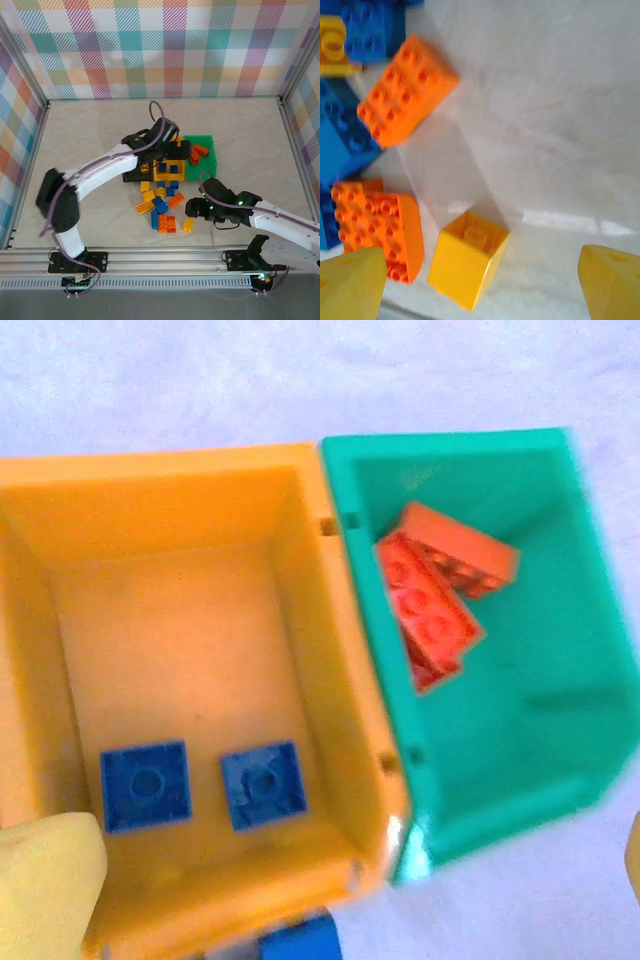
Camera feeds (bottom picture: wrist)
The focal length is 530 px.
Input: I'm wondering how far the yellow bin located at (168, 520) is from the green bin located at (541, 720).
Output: ~20.9 cm
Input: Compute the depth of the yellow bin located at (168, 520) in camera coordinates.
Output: ~20.9 cm
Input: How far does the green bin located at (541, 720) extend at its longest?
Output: ~17.7 cm
